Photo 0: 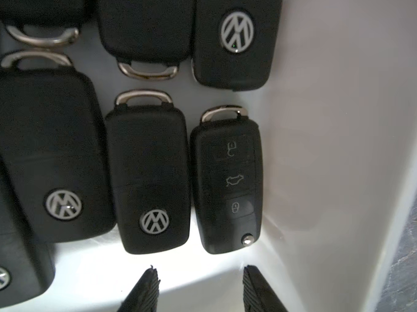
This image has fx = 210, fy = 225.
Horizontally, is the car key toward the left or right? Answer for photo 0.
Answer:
left
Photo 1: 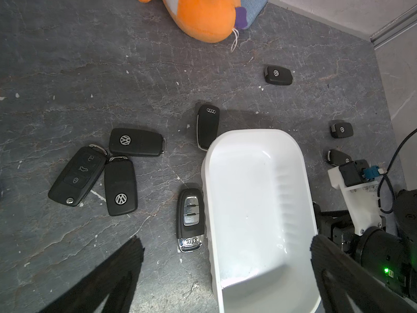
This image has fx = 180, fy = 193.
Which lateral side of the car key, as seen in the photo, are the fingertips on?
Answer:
right
